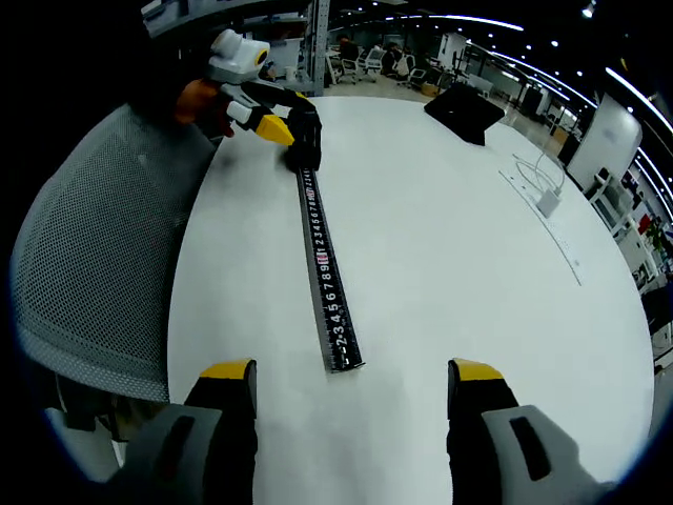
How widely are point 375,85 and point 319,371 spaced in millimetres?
4877

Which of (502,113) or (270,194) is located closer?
(270,194)

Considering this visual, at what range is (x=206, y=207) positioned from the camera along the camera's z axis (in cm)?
25.7

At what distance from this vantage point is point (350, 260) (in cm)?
22.3

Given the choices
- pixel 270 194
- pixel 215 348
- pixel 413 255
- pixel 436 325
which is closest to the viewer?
pixel 215 348

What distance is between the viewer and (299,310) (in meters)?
0.190

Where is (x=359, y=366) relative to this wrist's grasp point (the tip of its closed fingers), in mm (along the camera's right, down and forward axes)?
(7, 26, 40)

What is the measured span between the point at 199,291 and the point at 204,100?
10.24 inches

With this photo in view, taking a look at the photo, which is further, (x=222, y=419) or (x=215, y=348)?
(x=215, y=348)

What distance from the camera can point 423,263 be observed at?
0.744 ft

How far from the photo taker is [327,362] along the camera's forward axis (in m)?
0.166

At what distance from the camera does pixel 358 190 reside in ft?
0.938

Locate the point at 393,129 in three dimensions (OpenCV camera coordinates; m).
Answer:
(0.106, -0.281, 0.425)

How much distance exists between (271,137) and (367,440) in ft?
1.072

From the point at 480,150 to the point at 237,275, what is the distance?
0.567 metres

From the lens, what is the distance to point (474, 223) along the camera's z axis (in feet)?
0.891

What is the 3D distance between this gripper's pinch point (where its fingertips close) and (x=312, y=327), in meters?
0.065

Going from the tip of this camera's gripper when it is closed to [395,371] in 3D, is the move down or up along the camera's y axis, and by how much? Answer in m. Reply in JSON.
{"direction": "down", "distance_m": 0.032}

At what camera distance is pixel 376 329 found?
0.607 ft

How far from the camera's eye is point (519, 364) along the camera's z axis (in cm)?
16.3

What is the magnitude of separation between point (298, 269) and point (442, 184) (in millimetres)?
257

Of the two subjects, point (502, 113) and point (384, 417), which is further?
point (502, 113)

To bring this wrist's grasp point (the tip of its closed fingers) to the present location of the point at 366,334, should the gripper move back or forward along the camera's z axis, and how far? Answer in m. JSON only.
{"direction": "forward", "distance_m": 0.057}

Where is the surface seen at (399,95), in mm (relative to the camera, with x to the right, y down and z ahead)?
(955, -2891, 3117)

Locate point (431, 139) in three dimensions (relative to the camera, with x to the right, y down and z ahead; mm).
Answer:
(192, -263, 419)

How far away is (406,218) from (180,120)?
14.33 inches

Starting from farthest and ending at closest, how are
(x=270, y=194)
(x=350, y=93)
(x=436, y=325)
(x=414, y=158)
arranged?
(x=350, y=93) > (x=414, y=158) > (x=270, y=194) > (x=436, y=325)
